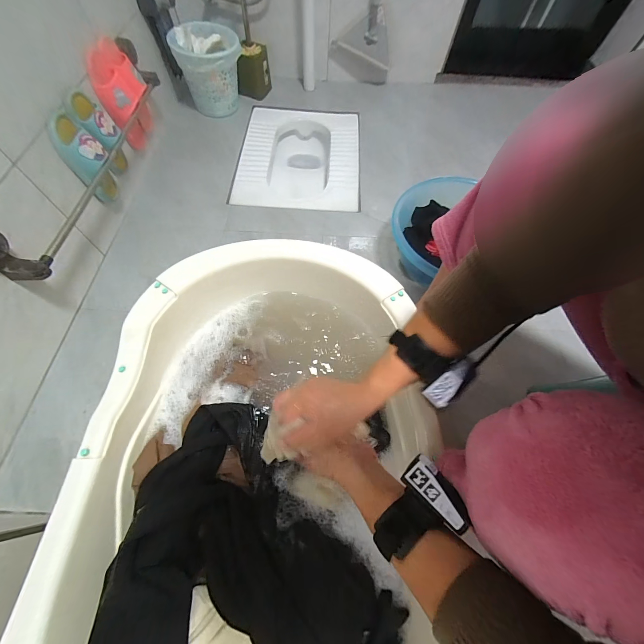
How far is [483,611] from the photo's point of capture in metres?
0.223

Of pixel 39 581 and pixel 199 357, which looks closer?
pixel 39 581

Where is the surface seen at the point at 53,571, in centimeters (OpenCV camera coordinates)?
(-32.2, 29.9, 34.1)

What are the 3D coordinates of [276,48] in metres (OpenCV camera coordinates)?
(-0.189, -1.127, 1.170)

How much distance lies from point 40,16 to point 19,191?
37.5 centimetres

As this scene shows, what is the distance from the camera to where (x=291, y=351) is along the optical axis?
0.567 m

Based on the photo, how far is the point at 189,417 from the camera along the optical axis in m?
0.509

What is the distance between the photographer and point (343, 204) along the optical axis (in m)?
0.942

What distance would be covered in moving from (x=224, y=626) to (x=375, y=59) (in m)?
1.697

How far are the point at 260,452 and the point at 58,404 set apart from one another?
479 millimetres

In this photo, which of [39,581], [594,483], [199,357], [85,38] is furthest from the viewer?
[85,38]

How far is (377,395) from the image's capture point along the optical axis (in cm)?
34.5

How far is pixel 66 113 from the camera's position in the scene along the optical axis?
2.101ft

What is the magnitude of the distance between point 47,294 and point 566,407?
88.5cm

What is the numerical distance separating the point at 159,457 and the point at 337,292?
425 millimetres

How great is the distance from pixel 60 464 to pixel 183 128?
1087mm

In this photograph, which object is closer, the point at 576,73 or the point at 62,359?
the point at 62,359

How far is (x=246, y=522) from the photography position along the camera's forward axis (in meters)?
0.418

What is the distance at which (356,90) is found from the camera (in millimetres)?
1215

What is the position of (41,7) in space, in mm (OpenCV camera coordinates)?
(-588, -659, 596)

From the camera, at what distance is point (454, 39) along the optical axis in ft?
3.909

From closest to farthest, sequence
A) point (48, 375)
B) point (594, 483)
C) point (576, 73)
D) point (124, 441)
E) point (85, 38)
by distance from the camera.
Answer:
point (594, 483), point (124, 441), point (48, 375), point (85, 38), point (576, 73)

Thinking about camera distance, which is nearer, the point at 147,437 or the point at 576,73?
the point at 147,437
